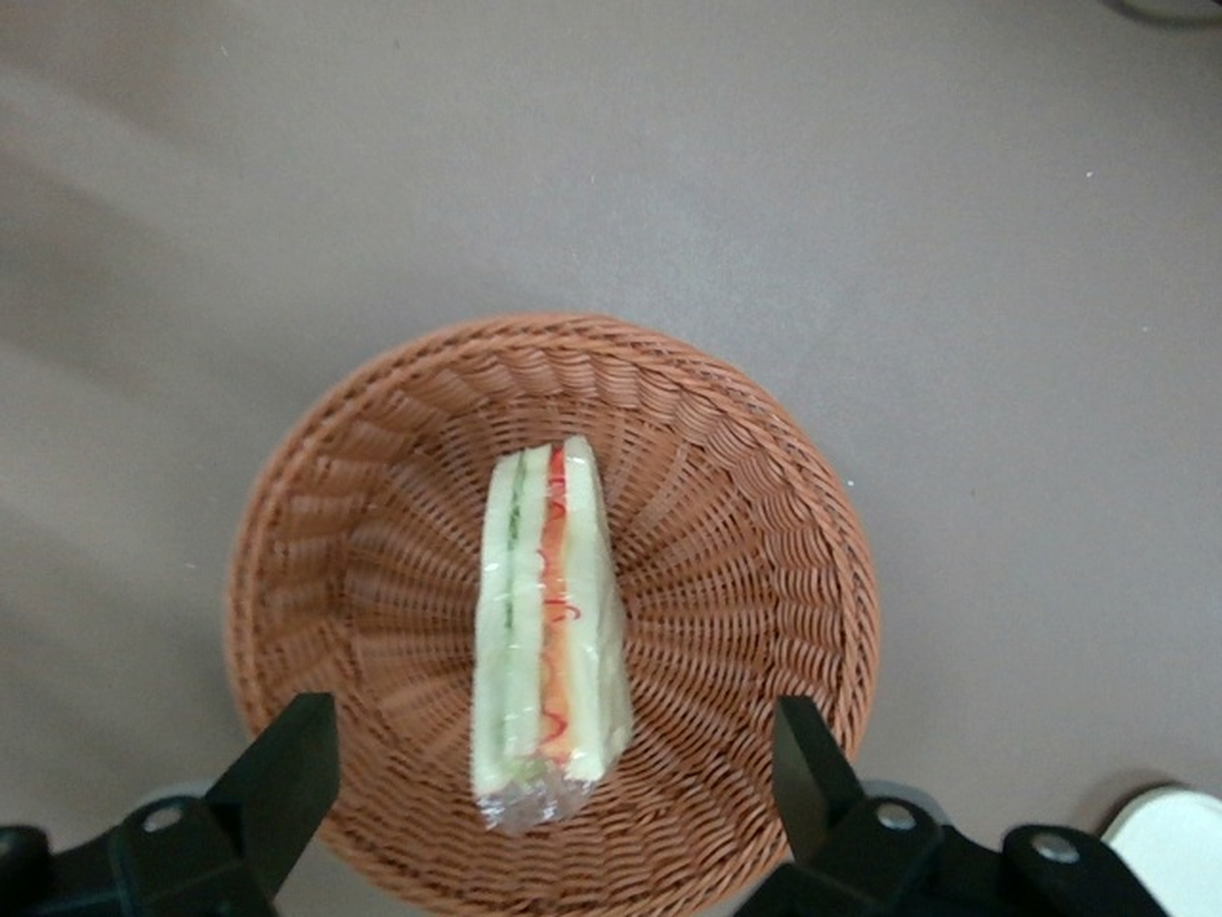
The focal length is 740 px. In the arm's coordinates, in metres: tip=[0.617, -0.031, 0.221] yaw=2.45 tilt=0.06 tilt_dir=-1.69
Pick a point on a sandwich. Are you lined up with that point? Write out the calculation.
Sandwich: pixel (550, 631)
Spot straight below the gripper: (595, 556)
Offset right in the image ≈ -0.016 m
Offset up in the image ≈ -0.024 m
Image right, in the arm's axes = (cos(yaw), sin(yaw)) = (cos(2.45), sin(2.45)) = (-0.770, 0.638)
Image up, in the arm's axes = (-sin(yaw), cos(yaw)) = (-0.638, -0.770)
Move = offset right × image right + offset up × image up = -0.016 × (-0.770, 0.638) + (-0.024) × (-0.638, -0.770) = (0.028, 0.008) m
Target = tip + move = (0.617, -0.031) + (0.028, 0.008) = (0.645, -0.023) m
Length of the move = √(0.028² + 0.008²) = 0.029 m
Lined up (within 0.02 m)? 0.029 ≥ 0.02, so no
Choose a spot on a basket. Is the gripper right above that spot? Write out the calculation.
Basket: pixel (762, 574)
Spot straight below the gripper: (595, 556)
Offset right in the image ≈ 0.079 m
Offset up in the image ≈ -0.024 m
Image right, in the arm's axes = (cos(yaw), sin(yaw)) = (cos(2.45), sin(2.45)) = (-0.770, 0.638)
Image up, in the arm's axes = (-sin(yaw), cos(yaw)) = (-0.638, -0.770)
Move = offset right × image right + offset up × image up = 0.079 × (-0.770, 0.638) + (-0.024) × (-0.638, -0.770) = (-0.046, 0.069) m
Target = tip + move = (0.617, -0.031) + (-0.046, 0.069) = (0.571, 0.038) m
Length of the move = √((-0.046)² + 0.069²) = 0.083 m
Lined up (within 0.02 m)? 0.083 ≥ 0.02, so no
